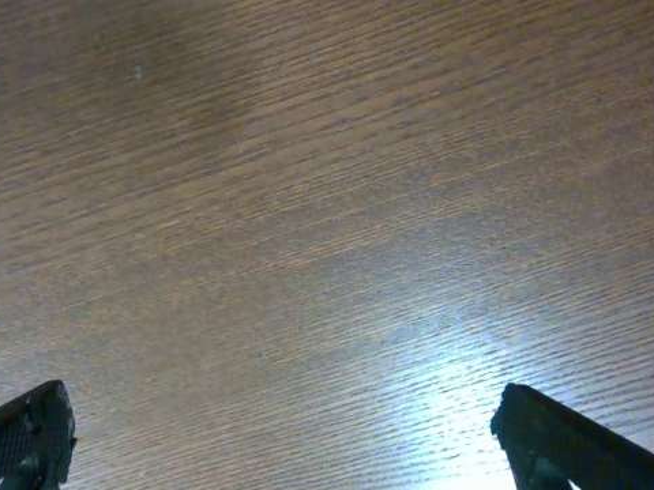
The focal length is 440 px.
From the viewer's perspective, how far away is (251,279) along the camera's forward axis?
0.188 metres

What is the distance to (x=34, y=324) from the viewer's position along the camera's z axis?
0.178 meters

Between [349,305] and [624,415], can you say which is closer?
[349,305]

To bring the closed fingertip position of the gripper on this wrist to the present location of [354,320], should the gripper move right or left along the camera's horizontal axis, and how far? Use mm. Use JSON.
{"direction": "right", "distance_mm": 21}

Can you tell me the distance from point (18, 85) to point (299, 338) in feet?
0.506

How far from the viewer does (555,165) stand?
19.7 cm

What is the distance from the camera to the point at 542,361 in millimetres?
214

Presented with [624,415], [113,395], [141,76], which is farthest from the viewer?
[624,415]

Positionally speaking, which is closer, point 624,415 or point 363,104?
point 363,104

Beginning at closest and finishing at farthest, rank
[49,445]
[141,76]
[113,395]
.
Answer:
[49,445]
[141,76]
[113,395]

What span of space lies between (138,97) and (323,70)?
2.93 inches

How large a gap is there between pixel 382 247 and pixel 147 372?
11.7 cm

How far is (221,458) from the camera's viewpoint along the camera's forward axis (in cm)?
20.1

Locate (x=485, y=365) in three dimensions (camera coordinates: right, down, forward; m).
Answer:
(0.072, 0.055, 0.210)

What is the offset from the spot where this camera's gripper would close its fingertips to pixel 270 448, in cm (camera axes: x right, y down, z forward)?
(-1.7, 6.0, 10.9)

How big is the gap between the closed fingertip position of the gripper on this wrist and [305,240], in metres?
0.100

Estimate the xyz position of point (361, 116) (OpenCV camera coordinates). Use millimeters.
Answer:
(14, -52, 182)

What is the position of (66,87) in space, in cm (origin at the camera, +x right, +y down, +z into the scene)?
(-10.3, -6.2, 16.4)

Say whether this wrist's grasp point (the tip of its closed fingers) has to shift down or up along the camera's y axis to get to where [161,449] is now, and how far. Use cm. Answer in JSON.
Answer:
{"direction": "down", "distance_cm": 6.0}

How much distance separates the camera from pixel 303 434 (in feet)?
0.671

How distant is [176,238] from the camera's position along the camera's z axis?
180mm

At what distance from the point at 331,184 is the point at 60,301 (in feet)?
0.413

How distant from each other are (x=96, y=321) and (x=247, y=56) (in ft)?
0.420

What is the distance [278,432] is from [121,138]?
14.6cm

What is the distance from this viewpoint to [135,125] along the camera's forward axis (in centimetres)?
17.0

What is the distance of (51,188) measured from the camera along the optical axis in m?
0.169
